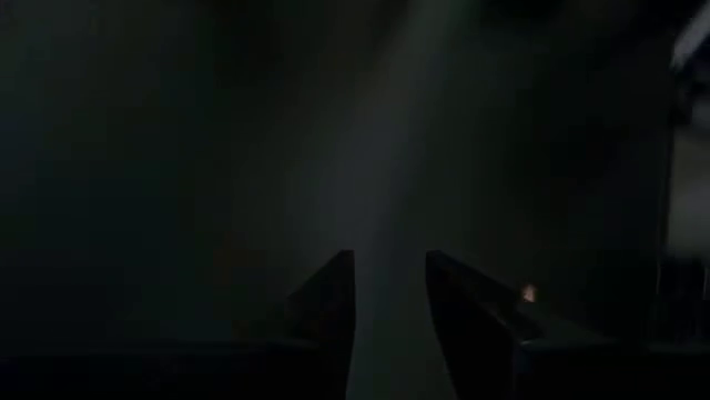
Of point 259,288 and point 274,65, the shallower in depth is point 259,288.
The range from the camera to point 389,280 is 331 mm.
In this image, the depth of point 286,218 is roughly 321 mm.
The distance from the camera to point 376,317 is 321 mm.
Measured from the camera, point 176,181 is 306 mm away.
